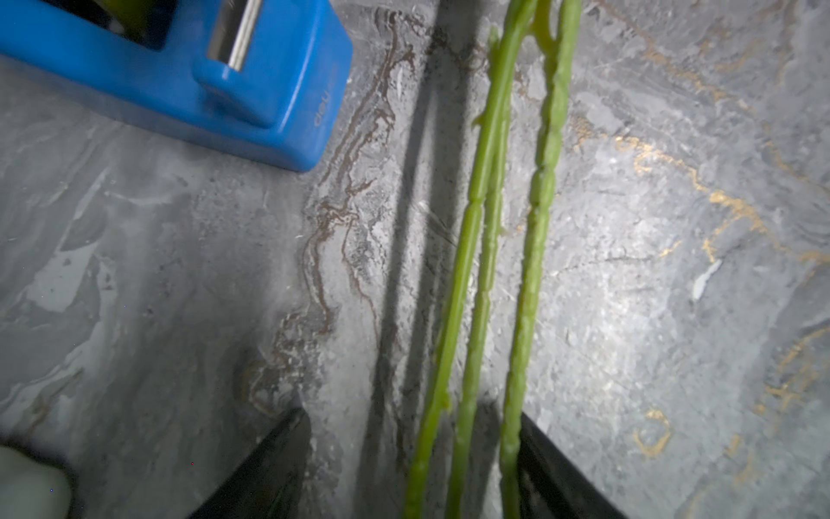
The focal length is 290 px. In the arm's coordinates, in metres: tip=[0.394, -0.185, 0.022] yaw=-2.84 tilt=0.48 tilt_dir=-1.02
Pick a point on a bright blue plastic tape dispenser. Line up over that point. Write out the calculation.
Bright blue plastic tape dispenser: at (229, 76)
Where the gripper would land: (412, 394)
Error right in the picture: about -0.036 m
Error up in the picture: about 0.086 m
Picture right, in the arm's axes = (cos(yaw), sin(yaw)) = (cos(-2.84), sin(-2.84)) = (-0.955, -0.297)
Picture up, in the arm's axes = (-sin(yaw), cos(yaw)) = (0.297, -0.955)
Move = error right * picture right + error up * picture up = -0.036 * (-0.955, -0.297) + 0.086 * (0.297, -0.955) = (0.060, -0.071) m
Target = tip + move = (0.394, -0.185) + (0.060, -0.071) = (0.454, -0.256) m
Length of the move = sqrt(0.060^2 + (-0.071)^2) = 0.093 m
Lined up before moving (within 0.02 m)? 0.093 >= 0.02, so no
